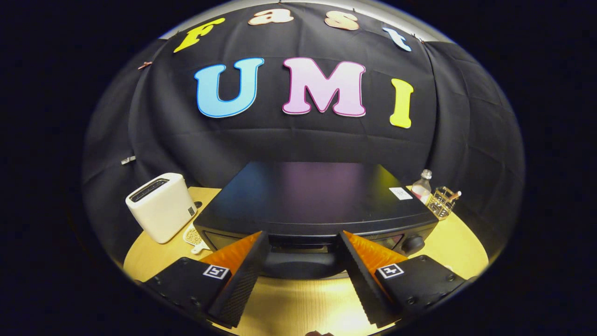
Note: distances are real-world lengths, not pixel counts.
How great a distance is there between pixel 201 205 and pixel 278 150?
0.409 m

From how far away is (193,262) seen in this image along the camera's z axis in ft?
0.203

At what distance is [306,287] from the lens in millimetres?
214

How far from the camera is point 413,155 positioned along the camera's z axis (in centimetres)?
73.3

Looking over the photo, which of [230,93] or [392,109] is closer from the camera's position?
[230,93]

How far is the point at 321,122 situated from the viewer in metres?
0.617

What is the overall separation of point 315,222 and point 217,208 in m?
0.126

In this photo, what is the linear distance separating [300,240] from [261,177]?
157 millimetres

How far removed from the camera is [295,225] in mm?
154

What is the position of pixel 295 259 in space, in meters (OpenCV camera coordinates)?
(-0.006, 0.092, 0.123)

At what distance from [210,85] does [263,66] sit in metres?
0.256

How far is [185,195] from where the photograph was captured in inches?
14.11

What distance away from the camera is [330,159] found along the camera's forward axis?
0.688 m

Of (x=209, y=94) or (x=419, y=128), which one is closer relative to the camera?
(x=209, y=94)

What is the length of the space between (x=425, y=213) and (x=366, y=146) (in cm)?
57.5

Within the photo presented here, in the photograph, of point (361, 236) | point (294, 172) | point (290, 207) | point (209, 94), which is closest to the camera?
point (361, 236)

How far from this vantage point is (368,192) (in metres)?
0.219

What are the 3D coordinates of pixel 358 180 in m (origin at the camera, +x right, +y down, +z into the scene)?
(0.098, 0.012, 0.256)

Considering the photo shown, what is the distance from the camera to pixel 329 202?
195mm

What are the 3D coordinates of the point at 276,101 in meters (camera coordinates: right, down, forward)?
(-0.109, -0.344, 0.562)

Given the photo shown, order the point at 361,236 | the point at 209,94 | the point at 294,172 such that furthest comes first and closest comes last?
the point at 209,94
the point at 294,172
the point at 361,236

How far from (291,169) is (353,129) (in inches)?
18.83

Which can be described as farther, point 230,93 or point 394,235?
point 230,93
